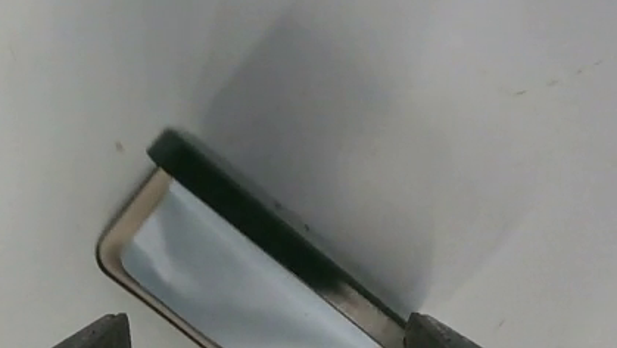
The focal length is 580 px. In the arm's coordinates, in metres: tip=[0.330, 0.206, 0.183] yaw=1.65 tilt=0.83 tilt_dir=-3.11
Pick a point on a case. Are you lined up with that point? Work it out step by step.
Case: pixel (255, 283)
Spot straight below the gripper: (254, 272)
Gap right in the picture ≈ 0.001 m
Gap up in the picture ≈ -0.006 m
Picture right, in the arm's axes = (cos(yaw), sin(yaw)) = (cos(1.65), sin(1.65)) = (-0.079, 0.997)
Picture up, in the arm's axes = (-sin(yaw), cos(yaw)) = (-0.997, -0.079)
Move = gap right × picture right + gap up × picture up = 0.001 × (-0.079, 0.997) + (-0.006) × (-0.997, -0.079) = (0.006, 0.001) m
New position = tip + move = (0.330, 0.206) + (0.006, 0.001) = (0.336, 0.207) m
Length of the move = √(0.006² + 0.001²) = 0.006 m
Lined up (within 0.02 m)? 0.006 < 0.02, so yes
